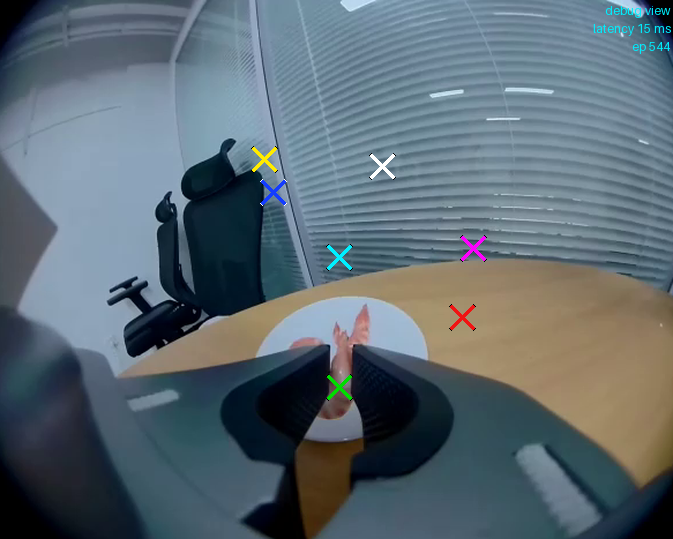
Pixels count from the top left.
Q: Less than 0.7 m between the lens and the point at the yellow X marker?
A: yes
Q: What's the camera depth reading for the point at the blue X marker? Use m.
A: 0.531 m
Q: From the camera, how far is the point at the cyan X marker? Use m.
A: 0.502 m
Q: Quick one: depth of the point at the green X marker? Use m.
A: 0.098 m
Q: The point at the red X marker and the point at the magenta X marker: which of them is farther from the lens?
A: the point at the magenta X marker
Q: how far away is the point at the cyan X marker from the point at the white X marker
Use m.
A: 0.270 m
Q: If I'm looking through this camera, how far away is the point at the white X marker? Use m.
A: 0.314 m
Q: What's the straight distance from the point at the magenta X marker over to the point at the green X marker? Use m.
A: 0.338 m
